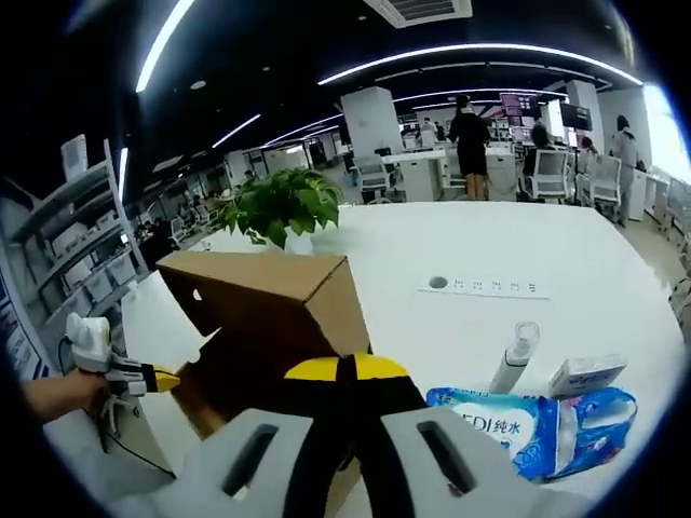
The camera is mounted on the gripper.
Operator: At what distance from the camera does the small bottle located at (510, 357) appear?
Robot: Maybe 0.17 meters.
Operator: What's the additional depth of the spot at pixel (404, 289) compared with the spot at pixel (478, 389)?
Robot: Depth difference is 0.24 meters.
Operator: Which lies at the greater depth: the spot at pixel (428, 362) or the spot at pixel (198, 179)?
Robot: The spot at pixel (198, 179).
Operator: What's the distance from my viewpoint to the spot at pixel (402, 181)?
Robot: Somewhere near 3.11 meters.
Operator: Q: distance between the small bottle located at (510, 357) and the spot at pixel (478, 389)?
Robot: Estimated: 0.09 meters.
